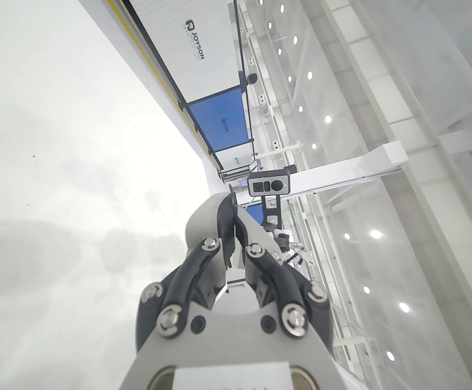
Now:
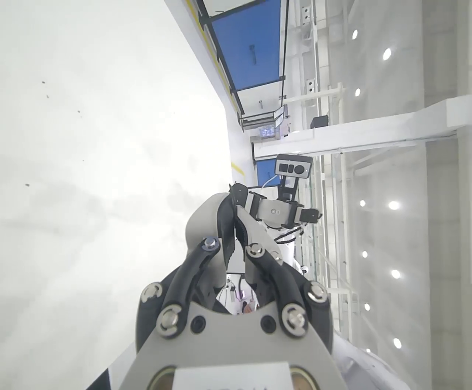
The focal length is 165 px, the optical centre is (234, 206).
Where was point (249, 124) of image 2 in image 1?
[229, 177]
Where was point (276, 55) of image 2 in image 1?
[243, 125]
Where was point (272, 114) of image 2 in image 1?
[248, 167]
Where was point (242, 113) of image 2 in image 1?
[221, 168]
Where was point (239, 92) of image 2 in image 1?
[216, 153]
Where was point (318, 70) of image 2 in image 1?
[279, 133]
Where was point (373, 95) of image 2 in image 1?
[327, 146]
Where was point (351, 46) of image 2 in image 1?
[300, 116]
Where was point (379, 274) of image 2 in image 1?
[388, 311]
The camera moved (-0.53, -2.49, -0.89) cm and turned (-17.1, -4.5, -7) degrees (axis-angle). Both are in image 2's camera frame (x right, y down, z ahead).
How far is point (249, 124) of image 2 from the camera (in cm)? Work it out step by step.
In image 1: (229, 177)
Lens distortion: small
Without the rotation = (229, 177) rotated by (17.1, 4.5, 7) degrees = (249, 122)
Shift in y = 122 - 124 = -2 px, too small to triangulate
Depth ≈ 361.3 cm
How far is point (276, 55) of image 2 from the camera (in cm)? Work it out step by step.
In image 1: (243, 125)
Lens distortion: small
Without the rotation = (243, 125) rotated by (17.1, 4.5, 7) degrees = (276, 53)
Shift in y = 53 - 55 = -2 px, too small to triangulate
Depth ≈ 227.9 cm
